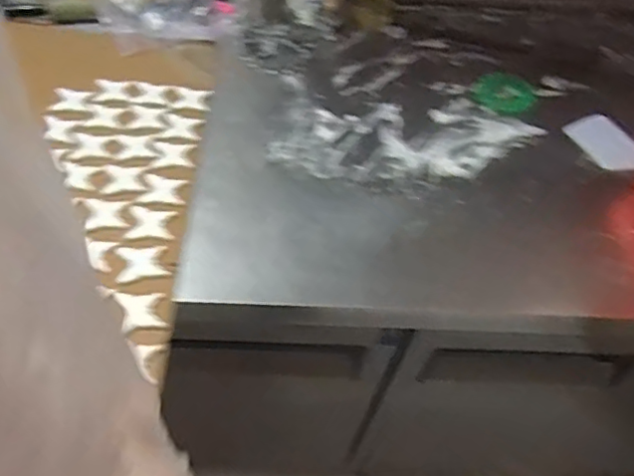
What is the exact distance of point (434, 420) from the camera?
1448 mm

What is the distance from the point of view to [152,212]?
0.82 m

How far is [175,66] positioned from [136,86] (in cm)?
11.1

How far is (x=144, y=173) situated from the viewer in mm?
881

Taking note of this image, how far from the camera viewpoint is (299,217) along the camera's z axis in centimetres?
88.3

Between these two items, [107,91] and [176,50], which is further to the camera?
[176,50]

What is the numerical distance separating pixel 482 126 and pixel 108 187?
2.100 feet

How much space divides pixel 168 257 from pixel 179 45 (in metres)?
0.54

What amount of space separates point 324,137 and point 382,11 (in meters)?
0.44

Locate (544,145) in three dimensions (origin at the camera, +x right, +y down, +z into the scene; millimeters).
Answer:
(377, -152, 1056)

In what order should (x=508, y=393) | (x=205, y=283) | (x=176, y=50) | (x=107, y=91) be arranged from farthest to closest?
(x=508, y=393)
(x=176, y=50)
(x=107, y=91)
(x=205, y=283)

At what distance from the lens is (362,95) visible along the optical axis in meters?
1.11

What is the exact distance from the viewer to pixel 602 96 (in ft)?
3.92

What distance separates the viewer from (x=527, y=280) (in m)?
0.84

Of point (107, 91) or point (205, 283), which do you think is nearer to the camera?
point (205, 283)

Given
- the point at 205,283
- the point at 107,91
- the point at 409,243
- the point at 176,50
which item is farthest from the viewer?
the point at 176,50

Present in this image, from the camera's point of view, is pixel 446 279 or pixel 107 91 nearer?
pixel 446 279

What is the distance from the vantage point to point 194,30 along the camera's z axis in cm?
119.1

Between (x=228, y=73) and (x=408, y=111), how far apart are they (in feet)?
1.08

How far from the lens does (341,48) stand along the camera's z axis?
47.83 inches

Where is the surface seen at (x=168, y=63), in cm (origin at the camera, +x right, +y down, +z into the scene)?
(-27.6, -32.0, 109.5)

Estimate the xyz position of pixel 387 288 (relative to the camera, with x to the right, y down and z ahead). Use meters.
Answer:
(0.097, 0.072, 0.855)

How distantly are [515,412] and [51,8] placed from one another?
134.6cm
